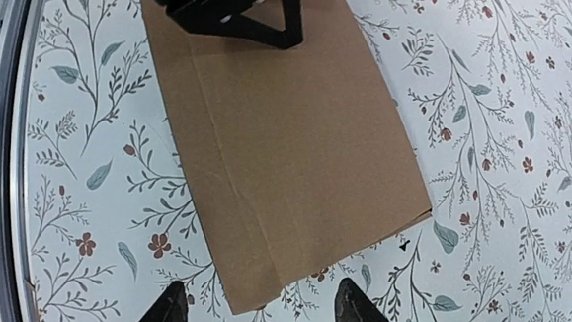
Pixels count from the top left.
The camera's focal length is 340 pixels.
Q: How far does the hand need to go straight ahead to be even with the paper box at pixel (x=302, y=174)? Use a full sentence.
A: In the gripper's forward direction, the gap from the tips to the paper box measures 11.0 cm.
Q: Is the paper box right of the gripper or left of it? Use a full sentence.
A: The lateral correction needed for the paper box is to the right.
